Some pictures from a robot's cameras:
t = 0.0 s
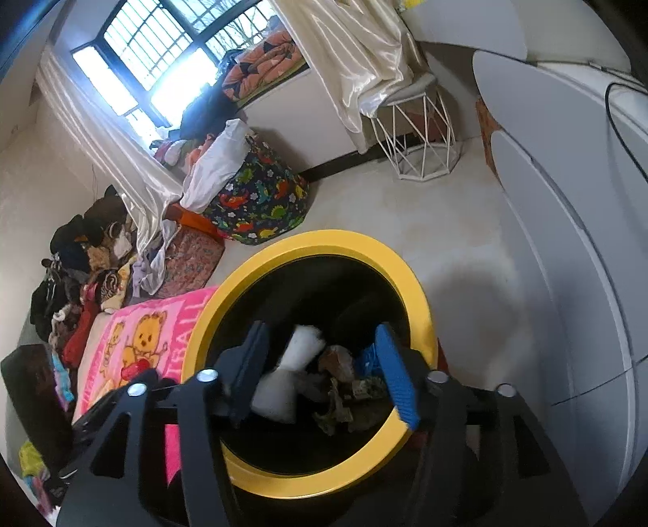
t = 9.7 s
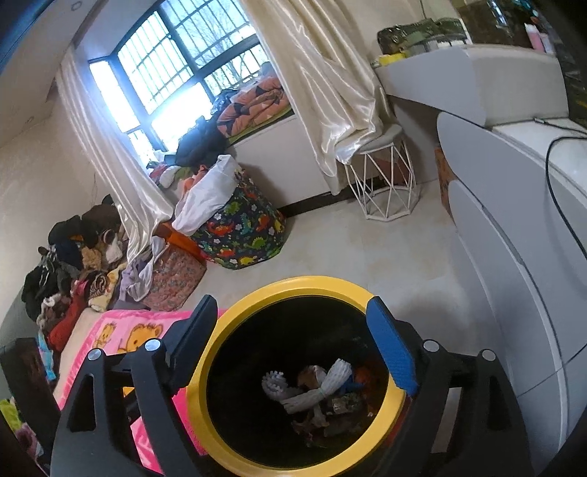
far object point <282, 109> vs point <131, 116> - point <131, 116>
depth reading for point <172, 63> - 152.3 centimeters
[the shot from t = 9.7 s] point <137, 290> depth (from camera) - 118.9 centimeters
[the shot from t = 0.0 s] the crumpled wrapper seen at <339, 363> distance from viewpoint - 38.7 centimeters
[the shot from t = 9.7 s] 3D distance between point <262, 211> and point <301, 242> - 29.1 centimeters
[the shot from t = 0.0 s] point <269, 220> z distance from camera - 121.6 centimeters
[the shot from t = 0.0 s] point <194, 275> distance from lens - 139.3 centimeters
